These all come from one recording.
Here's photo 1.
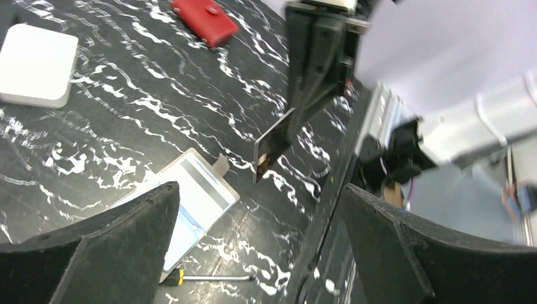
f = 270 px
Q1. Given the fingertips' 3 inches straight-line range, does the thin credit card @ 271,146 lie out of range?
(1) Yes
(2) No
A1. (1) Yes

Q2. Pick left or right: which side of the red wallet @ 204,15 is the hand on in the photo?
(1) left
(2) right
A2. (2) right

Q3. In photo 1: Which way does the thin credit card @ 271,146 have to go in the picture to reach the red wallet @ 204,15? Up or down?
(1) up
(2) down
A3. (1) up

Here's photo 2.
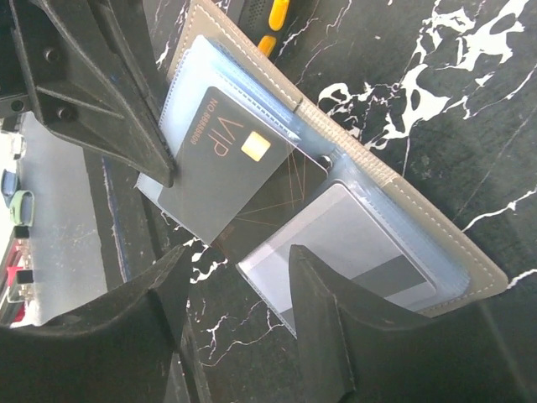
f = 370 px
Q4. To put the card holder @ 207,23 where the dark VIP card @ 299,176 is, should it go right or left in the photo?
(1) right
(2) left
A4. (1) right

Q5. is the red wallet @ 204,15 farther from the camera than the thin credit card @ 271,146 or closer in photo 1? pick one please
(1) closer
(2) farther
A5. (2) farther

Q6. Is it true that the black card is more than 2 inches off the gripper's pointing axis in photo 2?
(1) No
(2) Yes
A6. (1) No

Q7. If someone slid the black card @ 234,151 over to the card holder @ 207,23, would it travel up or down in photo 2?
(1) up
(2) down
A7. (1) up

